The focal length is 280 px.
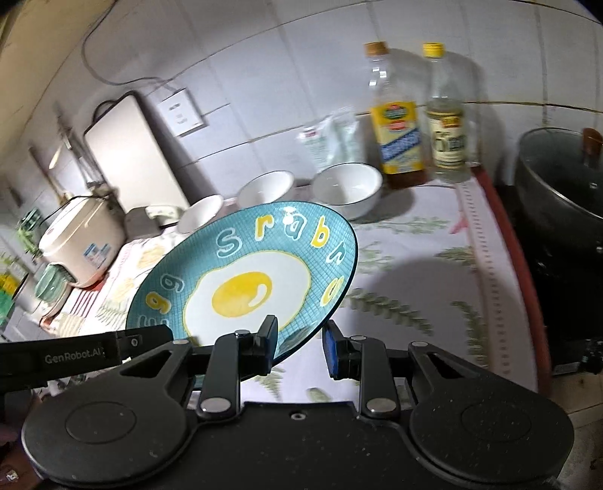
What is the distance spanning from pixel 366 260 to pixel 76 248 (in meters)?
0.74

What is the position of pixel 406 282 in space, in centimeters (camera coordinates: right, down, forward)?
(14.2, 2.7, 34.6)

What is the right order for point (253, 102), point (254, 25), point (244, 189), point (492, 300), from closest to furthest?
point (492, 300), point (254, 25), point (253, 102), point (244, 189)

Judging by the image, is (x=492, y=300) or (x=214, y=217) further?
(x=214, y=217)

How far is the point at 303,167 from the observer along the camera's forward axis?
565mm

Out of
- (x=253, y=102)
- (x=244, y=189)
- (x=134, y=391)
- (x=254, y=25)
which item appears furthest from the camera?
(x=244, y=189)

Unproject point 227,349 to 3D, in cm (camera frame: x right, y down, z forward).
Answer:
(-2.3, 2.9, 8.8)

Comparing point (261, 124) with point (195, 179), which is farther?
point (195, 179)

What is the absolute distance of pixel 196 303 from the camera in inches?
8.66

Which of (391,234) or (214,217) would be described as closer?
(391,234)

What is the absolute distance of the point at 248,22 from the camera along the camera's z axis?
1.123 ft

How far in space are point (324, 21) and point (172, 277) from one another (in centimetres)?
43.7

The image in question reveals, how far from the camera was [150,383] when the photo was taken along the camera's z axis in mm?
61

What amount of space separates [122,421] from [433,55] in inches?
19.15

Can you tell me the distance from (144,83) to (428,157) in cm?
59.8

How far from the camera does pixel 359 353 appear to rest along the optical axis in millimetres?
93

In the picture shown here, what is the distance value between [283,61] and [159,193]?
1.438 ft

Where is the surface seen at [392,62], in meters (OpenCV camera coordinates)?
(0.153, -0.319, 0.348)

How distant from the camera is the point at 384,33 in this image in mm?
319

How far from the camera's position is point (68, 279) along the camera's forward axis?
0.66 meters

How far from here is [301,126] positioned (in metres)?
0.49

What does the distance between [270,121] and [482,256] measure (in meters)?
0.44

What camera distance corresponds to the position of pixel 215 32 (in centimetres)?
36.1
